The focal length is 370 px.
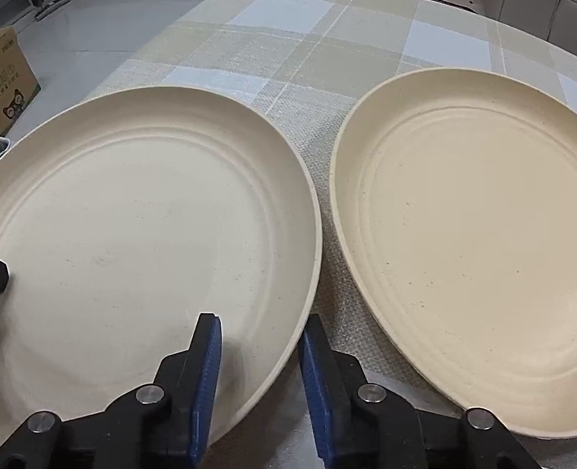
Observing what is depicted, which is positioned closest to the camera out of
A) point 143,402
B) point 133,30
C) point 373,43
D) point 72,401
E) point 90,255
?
point 143,402

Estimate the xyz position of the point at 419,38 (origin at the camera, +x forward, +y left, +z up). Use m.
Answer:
(0.258, -0.112, 0.161)

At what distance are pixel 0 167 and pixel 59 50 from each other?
70.68 inches

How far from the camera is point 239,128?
0.181 meters

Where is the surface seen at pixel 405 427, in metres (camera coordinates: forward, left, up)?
(0.066, -0.025, -0.040)

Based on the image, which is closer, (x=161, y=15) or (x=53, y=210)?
(x=53, y=210)

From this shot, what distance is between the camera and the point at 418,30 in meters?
0.265

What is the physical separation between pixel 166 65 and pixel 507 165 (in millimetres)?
243

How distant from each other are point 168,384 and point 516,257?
0.158 meters

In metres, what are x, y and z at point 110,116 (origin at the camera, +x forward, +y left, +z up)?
(0.192, 0.106, 0.072)

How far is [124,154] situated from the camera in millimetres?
190

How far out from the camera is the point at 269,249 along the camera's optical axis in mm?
153

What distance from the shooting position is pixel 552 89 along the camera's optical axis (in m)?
0.231

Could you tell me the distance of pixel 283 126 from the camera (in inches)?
7.93

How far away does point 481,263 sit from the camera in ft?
0.492

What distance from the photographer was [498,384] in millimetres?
120

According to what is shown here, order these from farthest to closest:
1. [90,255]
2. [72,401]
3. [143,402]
[90,255] → [72,401] → [143,402]

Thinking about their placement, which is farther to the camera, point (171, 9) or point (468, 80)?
point (171, 9)

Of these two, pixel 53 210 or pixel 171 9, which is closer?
pixel 53 210

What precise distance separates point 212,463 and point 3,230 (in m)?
0.172

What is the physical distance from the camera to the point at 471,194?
170 millimetres

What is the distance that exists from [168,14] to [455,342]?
1.826 meters

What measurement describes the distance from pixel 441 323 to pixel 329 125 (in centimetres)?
12.4
